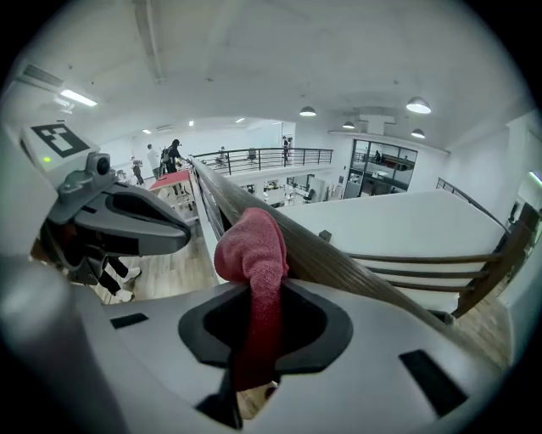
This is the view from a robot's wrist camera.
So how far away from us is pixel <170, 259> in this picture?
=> Approximately 136.1 centimetres
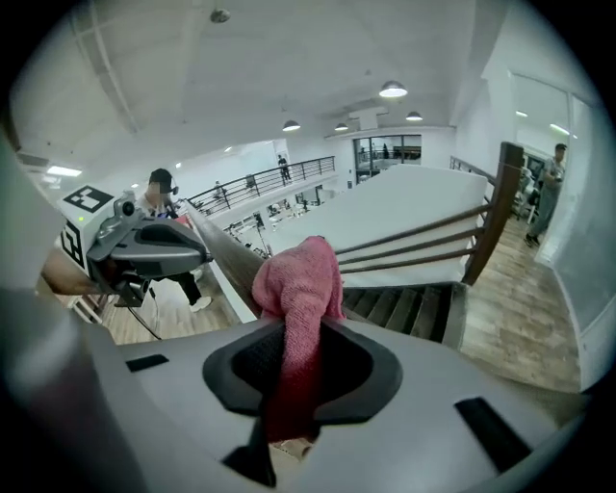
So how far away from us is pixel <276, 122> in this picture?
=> Approximately 463.6 centimetres
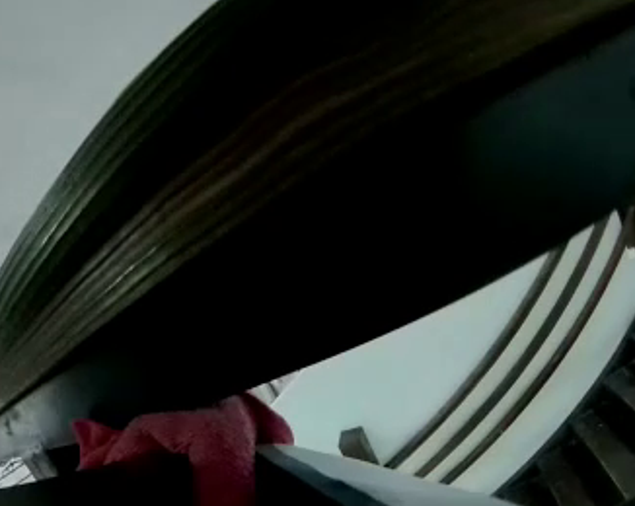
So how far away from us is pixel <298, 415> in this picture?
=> Approximately 178.3 centimetres
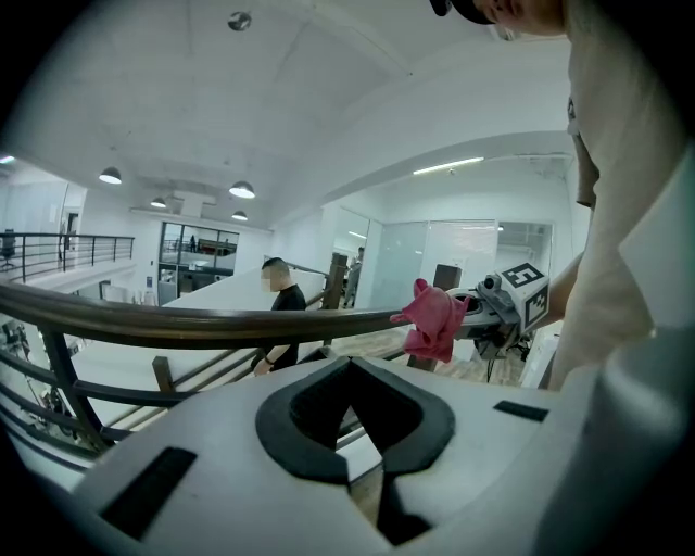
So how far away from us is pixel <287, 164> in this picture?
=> Approximately 359.5 centimetres
